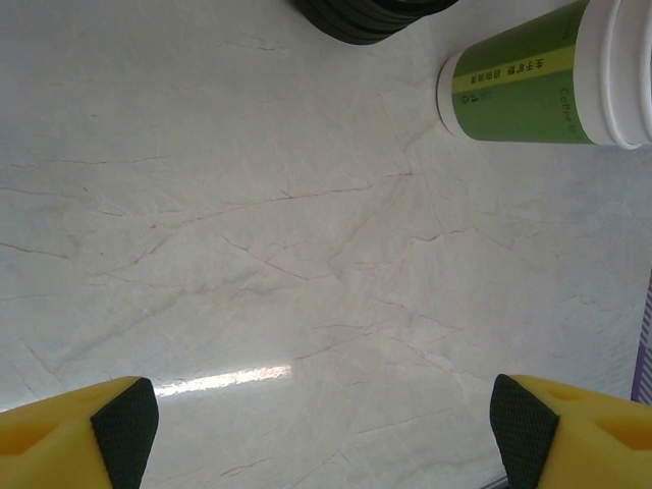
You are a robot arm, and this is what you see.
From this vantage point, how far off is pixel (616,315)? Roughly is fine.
20 inches
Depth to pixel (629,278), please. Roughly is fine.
20 inches
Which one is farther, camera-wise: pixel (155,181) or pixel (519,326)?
pixel (519,326)
